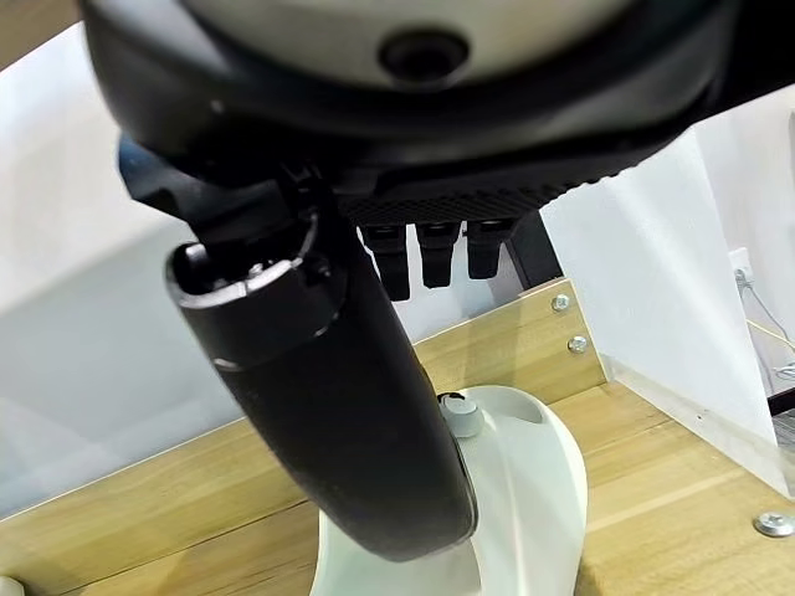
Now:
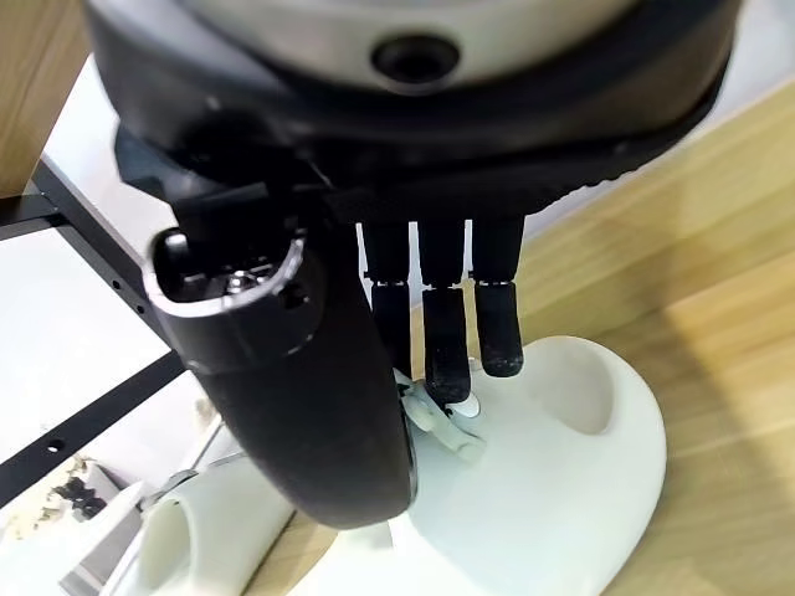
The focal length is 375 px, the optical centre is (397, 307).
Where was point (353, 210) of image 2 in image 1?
on the gripper
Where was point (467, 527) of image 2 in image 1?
out of view
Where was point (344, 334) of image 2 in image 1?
on the gripper
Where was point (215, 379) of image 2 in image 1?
on the gripper
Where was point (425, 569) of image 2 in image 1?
out of view
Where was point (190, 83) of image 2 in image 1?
on the gripper
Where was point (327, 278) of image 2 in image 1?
on the gripper
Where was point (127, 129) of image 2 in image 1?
on the gripper
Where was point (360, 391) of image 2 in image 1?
on the gripper
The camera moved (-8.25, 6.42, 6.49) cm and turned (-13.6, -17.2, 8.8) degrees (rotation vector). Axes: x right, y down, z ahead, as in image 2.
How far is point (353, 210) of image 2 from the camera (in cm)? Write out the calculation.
Same point in image 1: it moves with the camera, so can't triangulate
Depth ≈ 6.1 cm
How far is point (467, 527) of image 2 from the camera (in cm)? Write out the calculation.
Same point in image 1: out of view, so can't triangulate
Depth ≈ 11.1 cm
